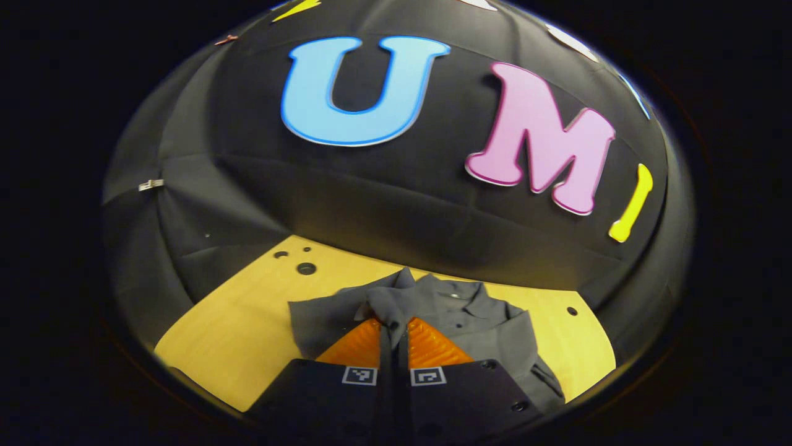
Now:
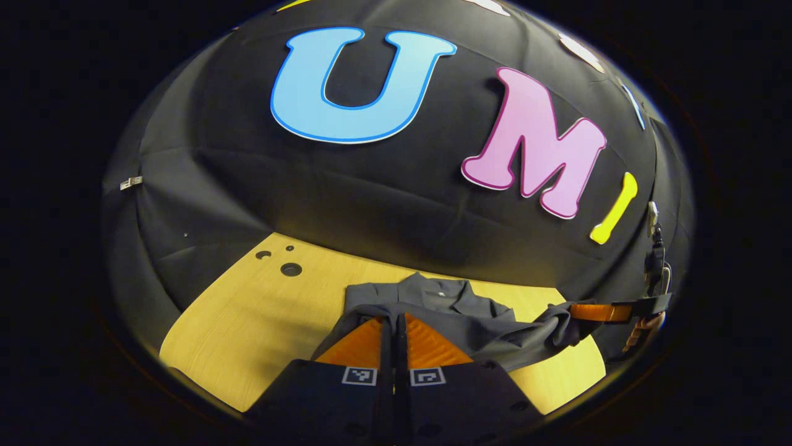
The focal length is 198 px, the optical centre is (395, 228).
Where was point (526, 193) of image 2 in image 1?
[536, 189]
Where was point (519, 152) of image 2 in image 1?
[525, 146]
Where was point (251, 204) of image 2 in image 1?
[269, 207]
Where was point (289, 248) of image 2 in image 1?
[306, 249]
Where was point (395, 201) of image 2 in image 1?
[404, 201]
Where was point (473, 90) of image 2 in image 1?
[471, 86]
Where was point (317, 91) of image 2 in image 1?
[323, 98]
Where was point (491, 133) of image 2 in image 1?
[493, 128]
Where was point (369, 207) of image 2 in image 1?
[380, 208]
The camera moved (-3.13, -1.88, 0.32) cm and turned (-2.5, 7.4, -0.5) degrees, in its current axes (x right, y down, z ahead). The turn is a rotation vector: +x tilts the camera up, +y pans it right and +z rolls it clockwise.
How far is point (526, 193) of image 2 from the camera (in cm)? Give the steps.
Match in image 1: (536, 189)
Lens distortion: too large to triangulate
Estimated depth ≈ 33.8 cm
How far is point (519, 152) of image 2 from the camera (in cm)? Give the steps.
Match in image 1: (525, 146)
Lens distortion: too large to triangulate
Estimated depth ≈ 29.3 cm
